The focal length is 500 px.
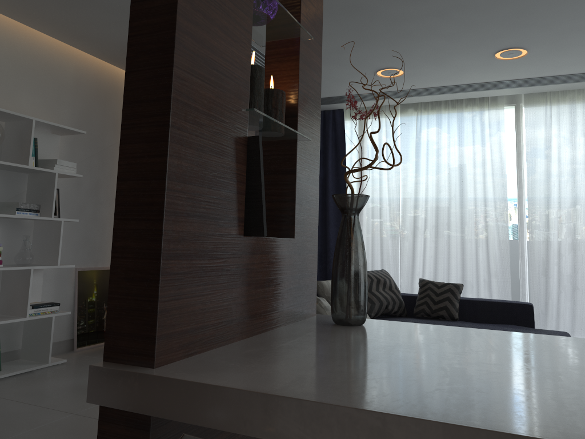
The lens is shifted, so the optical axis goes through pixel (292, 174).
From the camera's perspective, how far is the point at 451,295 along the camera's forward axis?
4.58 meters

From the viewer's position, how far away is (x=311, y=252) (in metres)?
1.45

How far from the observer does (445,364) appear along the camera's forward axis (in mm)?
904

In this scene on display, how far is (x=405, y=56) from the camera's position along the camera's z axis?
14.0ft

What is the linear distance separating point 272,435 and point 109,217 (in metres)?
4.42

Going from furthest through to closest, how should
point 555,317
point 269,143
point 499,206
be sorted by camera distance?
1. point 499,206
2. point 555,317
3. point 269,143

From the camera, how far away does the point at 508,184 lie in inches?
209

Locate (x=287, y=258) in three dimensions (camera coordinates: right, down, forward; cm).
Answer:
(-1, 22, 130)

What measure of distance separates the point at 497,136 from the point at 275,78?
15.0ft

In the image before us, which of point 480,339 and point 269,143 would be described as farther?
point 269,143

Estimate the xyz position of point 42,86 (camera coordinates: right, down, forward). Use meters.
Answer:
(-2.04, -0.72, 4.12)

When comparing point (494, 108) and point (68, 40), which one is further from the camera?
point (494, 108)

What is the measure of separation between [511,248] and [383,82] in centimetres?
218

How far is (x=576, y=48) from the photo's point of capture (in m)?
3.99

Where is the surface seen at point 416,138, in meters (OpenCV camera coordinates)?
(1.38, -0.40, 5.61)

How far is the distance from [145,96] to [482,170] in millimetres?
4962

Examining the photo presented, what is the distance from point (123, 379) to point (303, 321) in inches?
24.9

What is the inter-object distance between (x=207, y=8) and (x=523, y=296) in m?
5.04

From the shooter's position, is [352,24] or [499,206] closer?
[352,24]

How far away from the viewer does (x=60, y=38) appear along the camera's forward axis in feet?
13.4

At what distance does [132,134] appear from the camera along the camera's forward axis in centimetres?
90

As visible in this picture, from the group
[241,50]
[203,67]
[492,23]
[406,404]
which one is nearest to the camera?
[406,404]

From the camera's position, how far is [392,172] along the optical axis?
5.74 metres
